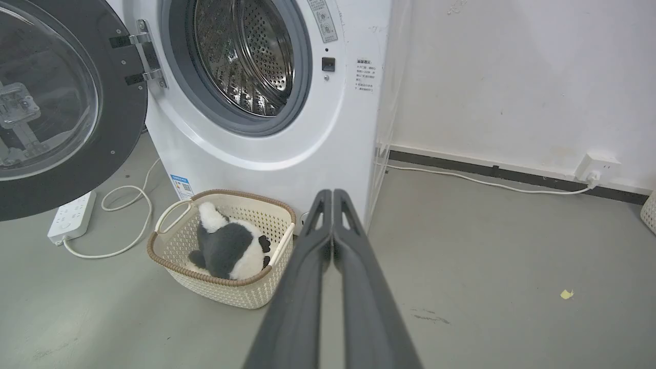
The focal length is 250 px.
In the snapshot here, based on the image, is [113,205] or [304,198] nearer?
[304,198]

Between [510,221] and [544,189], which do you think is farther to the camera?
[544,189]

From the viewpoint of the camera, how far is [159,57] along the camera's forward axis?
1.767 ft

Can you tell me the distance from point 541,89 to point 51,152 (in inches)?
47.66

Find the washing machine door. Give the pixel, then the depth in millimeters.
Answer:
(56, 102), 426 millimeters

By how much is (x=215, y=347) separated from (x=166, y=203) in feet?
1.792

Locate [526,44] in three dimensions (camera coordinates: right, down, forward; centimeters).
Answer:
(57.6, -39.3, 70.5)

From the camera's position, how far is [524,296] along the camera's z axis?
1.910ft

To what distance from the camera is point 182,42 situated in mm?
534

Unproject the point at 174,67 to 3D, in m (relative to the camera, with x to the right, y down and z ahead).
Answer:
(-0.329, -0.245, 0.539)

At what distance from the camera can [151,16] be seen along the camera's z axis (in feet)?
1.603

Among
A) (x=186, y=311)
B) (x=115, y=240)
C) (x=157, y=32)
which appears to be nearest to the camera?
(x=157, y=32)

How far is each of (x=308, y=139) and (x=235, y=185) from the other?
10.54 inches

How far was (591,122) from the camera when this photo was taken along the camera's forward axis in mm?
747

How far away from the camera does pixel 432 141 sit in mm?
968

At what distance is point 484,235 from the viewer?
0.736 m

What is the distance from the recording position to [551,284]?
23.73 inches

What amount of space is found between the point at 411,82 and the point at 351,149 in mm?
546
